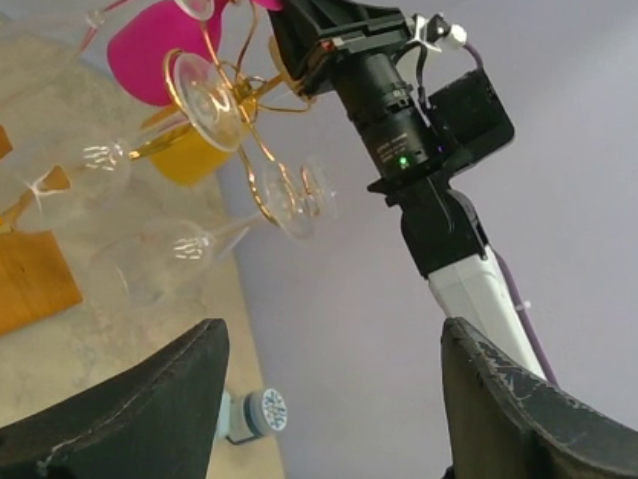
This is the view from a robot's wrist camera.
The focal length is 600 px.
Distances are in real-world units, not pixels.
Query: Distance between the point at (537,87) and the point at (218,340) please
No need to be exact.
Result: 89 centimetres.
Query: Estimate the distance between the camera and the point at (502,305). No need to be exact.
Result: 48 centimetres.
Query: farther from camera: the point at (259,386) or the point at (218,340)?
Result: The point at (259,386).
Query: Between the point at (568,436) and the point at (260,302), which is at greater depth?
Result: The point at (260,302).
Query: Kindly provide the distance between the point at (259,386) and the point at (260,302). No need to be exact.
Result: 15 centimetres.
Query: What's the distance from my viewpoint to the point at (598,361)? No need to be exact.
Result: 81 centimetres.
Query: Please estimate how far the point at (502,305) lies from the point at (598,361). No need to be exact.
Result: 43 centimetres.
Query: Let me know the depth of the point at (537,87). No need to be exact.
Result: 91 centimetres.
